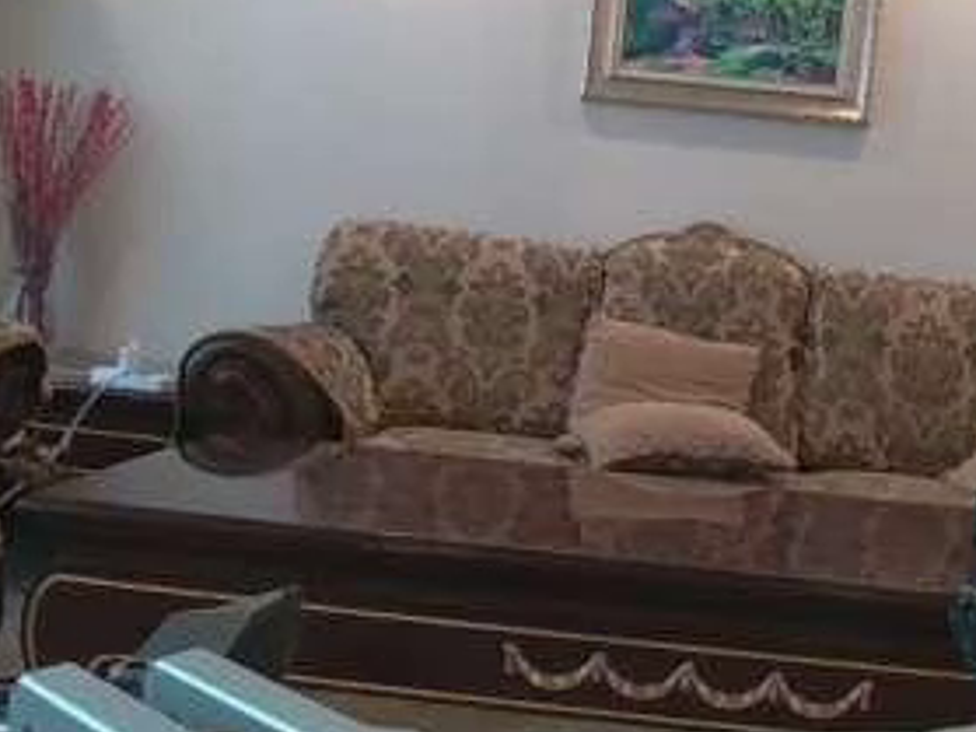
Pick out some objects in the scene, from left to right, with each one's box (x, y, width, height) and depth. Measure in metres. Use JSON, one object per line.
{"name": "wooden side table", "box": [28, 354, 147, 119], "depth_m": 3.062}
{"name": "beige throw pillow", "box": [570, 315, 189, 112], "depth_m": 3.440}
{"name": "beige throw pillow", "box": [574, 403, 220, 73], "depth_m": 2.914}

